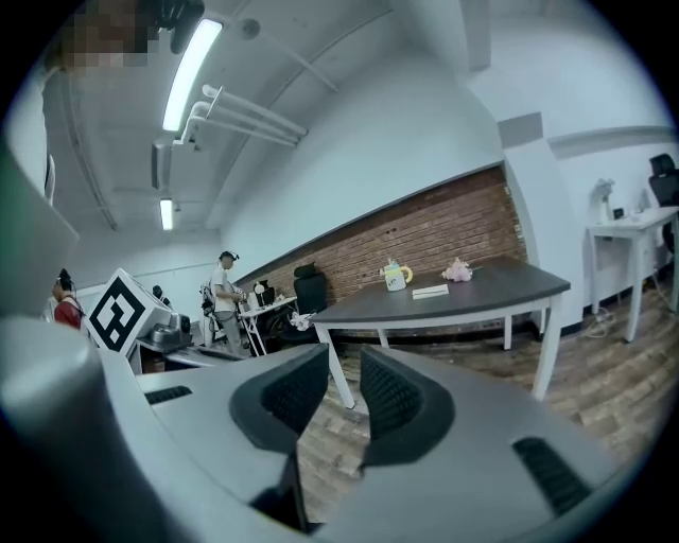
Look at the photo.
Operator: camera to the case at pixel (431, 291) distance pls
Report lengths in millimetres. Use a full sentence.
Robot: In this image, the depth of the case at pixel (431, 291) is roughly 664 mm.
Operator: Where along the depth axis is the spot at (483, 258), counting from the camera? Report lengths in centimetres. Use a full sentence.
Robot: Measured from the camera, the spot at (483, 258) is 103.6 cm away.
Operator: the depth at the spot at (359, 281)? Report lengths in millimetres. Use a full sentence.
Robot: The estimated depth of the spot at (359, 281) from the camera is 1758 mm.
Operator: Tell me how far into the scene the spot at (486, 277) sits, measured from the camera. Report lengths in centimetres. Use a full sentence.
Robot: The camera sees the spot at (486, 277) at a depth of 61.3 cm.
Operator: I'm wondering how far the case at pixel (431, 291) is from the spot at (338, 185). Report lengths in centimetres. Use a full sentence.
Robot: The 3D distance between the spot at (338, 185) and the case at pixel (431, 291) comes to 137.7 cm.
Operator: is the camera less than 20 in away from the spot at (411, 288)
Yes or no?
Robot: No.
